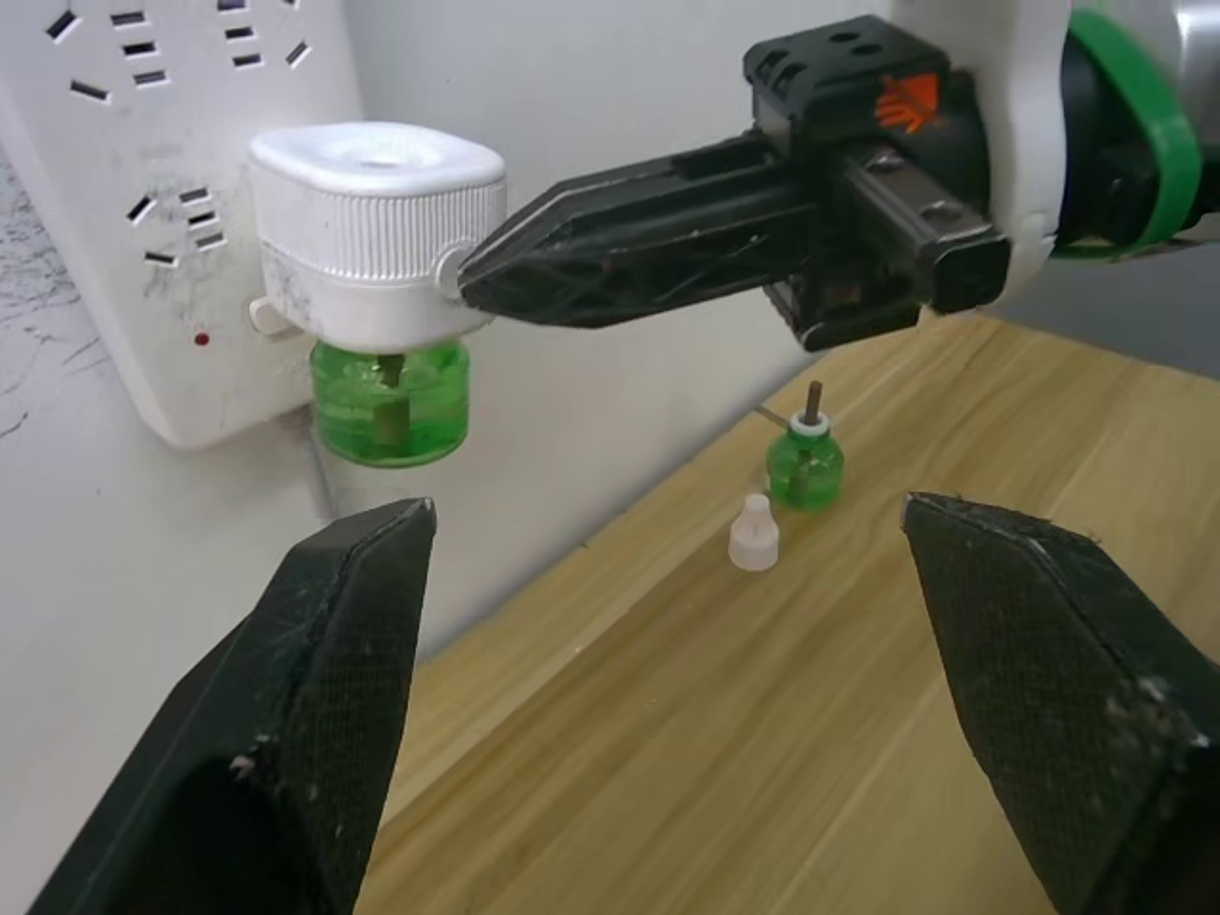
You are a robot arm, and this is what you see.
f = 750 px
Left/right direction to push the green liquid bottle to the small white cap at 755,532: right.
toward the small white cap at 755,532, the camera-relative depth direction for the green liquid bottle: farther
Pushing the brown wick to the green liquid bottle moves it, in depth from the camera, closer
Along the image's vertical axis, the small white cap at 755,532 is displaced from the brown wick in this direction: down.
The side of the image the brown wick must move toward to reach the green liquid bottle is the left.
